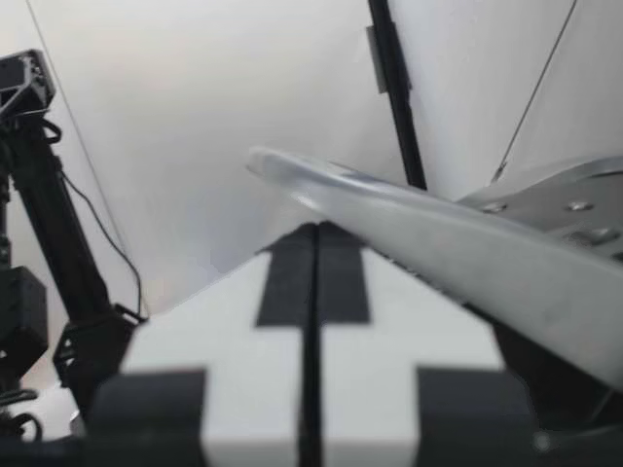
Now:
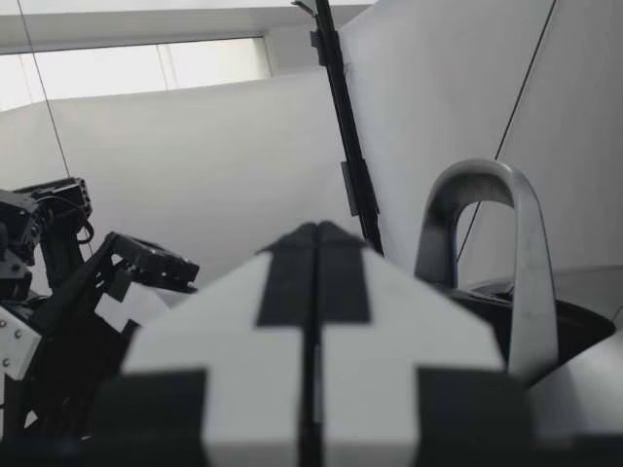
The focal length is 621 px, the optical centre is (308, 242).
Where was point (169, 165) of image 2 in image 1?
[163, 40]
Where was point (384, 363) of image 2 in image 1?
moved
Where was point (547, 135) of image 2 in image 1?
out of view
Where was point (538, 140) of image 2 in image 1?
out of view
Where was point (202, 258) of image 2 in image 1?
[207, 149]
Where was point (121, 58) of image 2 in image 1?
out of view
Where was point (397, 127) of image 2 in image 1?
out of view
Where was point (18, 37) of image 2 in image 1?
out of view
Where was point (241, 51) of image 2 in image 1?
out of view
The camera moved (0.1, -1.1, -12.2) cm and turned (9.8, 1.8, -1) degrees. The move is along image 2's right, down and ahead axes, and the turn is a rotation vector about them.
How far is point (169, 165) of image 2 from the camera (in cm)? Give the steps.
Same point in image 1: (163, 40)
Lens distortion: small
With the camera's turn undone = (163, 40) rotated by (-9.8, -1.8, 1) degrees = (151, 149)
Disparity in x = 151 - 169 = -18 px
Pixels from centre = 151 - 308 = -157 px
Depth = (focal length × move right - pixels from centre × move ahead) / disparity = (621 × 0.1 - (-157) × (-12.2)) / (-18) = (62.1 - 1915.4) / (-18) = -1853.3 / (-18) = 103.0 cm
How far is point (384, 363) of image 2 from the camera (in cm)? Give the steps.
Same point in image 1: it moved, so can't triangulate
Depth by eye ≈ 6.9 cm
